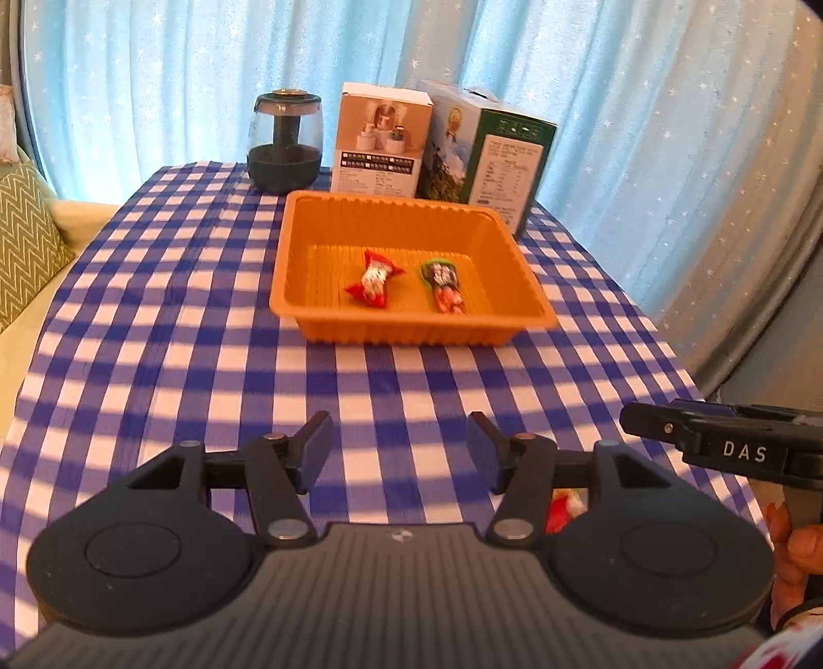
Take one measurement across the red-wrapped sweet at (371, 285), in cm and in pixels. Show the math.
Real size ~ 5.6 cm
Endpoints: (363, 302), (386, 258)
Size in the image = sqrt((386 - 363)**2 + (302 - 258)**2) = 50 px
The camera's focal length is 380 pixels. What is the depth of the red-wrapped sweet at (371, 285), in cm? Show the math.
Depth = focal length * real size / size in the image = 380 * 5.6 / 50 = 42.6 cm
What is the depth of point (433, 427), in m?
0.324
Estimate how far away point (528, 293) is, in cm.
39.9
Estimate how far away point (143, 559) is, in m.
0.043
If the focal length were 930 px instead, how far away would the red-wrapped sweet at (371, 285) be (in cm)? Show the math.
Depth = focal length * real size / size in the image = 930 * 5.6 / 50 = 104.2 cm
